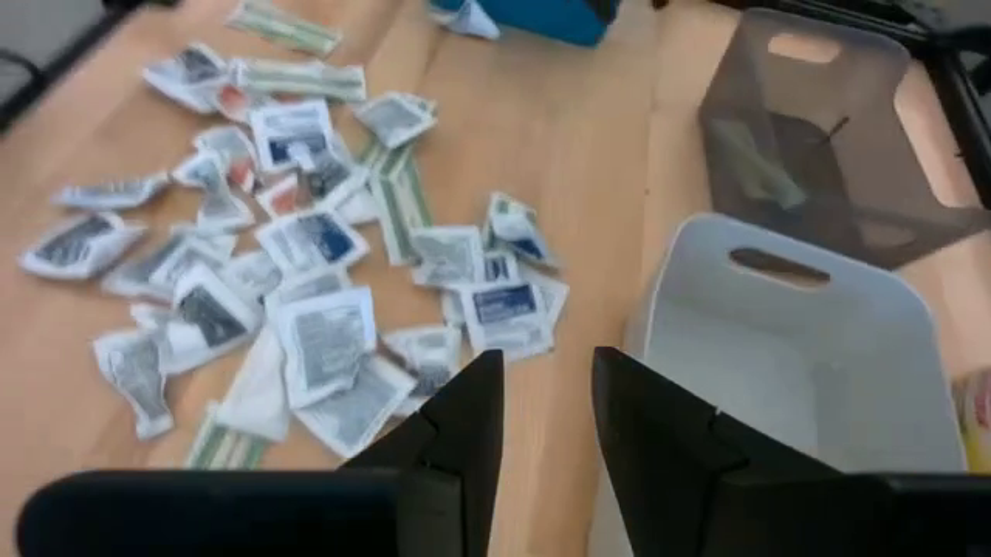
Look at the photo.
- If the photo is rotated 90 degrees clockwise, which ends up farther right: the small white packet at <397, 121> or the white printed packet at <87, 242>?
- the small white packet
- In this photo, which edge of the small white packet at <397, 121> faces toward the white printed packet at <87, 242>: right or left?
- left
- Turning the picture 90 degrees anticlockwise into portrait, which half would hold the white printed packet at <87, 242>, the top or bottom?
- bottom
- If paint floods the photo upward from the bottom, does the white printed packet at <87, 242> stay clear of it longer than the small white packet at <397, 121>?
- no
